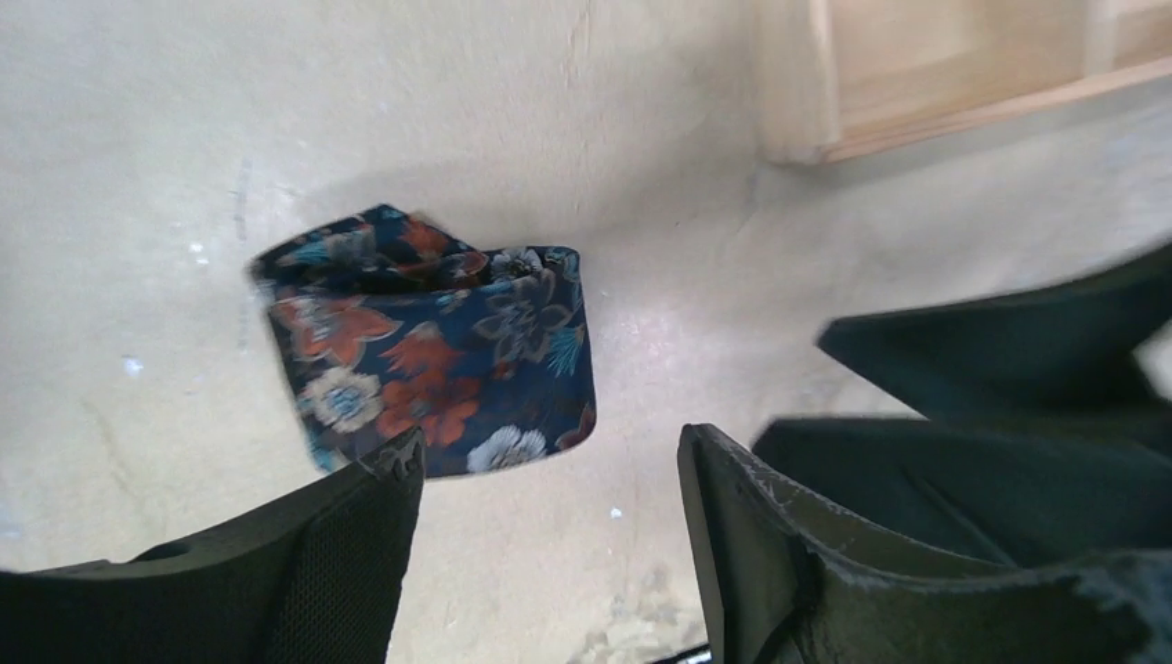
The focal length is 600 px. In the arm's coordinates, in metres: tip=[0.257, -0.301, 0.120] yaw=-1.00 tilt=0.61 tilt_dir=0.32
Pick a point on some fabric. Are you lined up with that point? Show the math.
Fabric: at (429, 328)
Spot straight below the gripper: (543, 375)
Gap right in the picture ≈ -0.035 m
Gap up in the picture ≈ 0.020 m
Picture right, in the arm's axes = (cos(yaw), sin(yaw)) = (cos(-1.00), sin(-1.00)) = (0.540, -0.841)
Picture up, in the arm's axes = (-sin(yaw), cos(yaw)) = (0.841, 0.540)
Move = gap right × picture right + gap up × picture up = -0.035 × (0.540, -0.841) + 0.020 × (0.841, 0.540) = (-0.002, 0.040) m
Target = tip + move = (0.257, -0.301) + (-0.002, 0.040) = (0.255, -0.261) m
Distance to move = √((-0.002)² + 0.040²) = 0.040 m
Lined up (within 0.02 m)? 0.040 ≥ 0.02, so no
